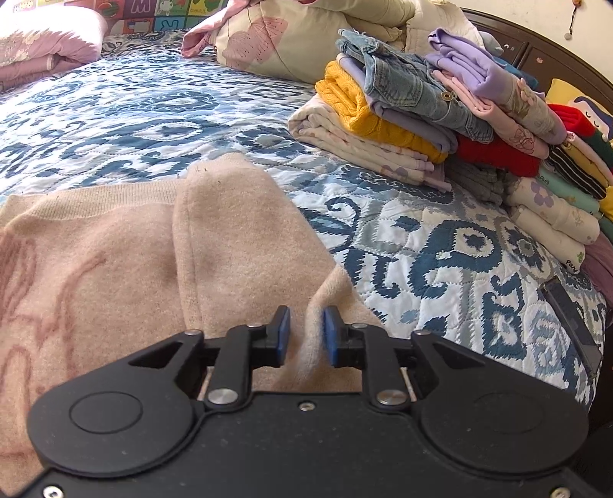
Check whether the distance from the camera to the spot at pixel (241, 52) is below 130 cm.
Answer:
Yes.
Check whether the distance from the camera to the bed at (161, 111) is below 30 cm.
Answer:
No.
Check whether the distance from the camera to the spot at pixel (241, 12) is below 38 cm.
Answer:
No.
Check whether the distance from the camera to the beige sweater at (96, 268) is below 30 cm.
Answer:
Yes.
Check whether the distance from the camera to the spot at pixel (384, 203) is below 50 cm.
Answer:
Yes.
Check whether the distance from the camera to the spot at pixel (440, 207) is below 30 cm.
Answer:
No.
